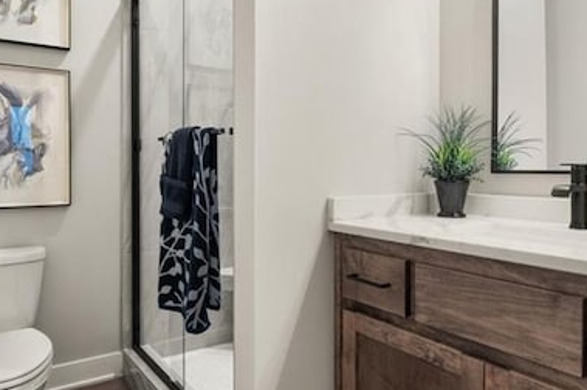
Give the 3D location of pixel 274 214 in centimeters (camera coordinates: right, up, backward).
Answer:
(-6, -6, -138)

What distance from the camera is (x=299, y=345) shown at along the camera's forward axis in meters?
1.47

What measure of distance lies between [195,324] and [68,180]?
3.55ft

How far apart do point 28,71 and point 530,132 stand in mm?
2206

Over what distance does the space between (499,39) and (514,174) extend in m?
0.48

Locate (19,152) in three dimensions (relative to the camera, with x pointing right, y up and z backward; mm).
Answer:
(-1321, 207, -2170)

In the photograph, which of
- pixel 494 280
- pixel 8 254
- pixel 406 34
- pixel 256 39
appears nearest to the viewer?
pixel 494 280

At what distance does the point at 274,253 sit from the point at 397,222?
41 centimetres

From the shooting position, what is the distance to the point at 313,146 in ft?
4.77

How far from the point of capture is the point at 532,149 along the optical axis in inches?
61.5

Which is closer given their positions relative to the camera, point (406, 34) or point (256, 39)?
point (256, 39)

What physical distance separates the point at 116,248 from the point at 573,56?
2.25 meters

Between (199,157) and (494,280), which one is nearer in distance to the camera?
(494,280)

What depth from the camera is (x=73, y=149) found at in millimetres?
2334

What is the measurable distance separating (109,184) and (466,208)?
1.80m

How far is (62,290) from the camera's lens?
7.72ft

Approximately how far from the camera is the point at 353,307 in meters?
1.47

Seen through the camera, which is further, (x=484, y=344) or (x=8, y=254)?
(x=8, y=254)

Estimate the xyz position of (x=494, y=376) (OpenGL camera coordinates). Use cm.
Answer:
(46, -41, -109)

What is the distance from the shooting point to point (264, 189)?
4.44 feet

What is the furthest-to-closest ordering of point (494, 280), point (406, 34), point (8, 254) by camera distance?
point (8, 254), point (406, 34), point (494, 280)

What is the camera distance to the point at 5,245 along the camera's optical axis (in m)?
2.18

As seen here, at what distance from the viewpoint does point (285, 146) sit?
1390 mm
